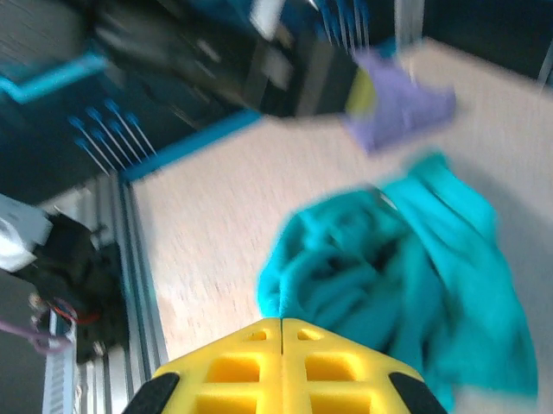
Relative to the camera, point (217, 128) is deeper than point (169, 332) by thirty centimetres.
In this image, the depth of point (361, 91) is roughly twenty-four centimetres.
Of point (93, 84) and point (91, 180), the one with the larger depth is point (91, 180).
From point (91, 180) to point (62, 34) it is fifty-eight centimetres.
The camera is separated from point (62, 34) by twenty centimetres.
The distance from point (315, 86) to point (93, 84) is fifty-four centimetres.
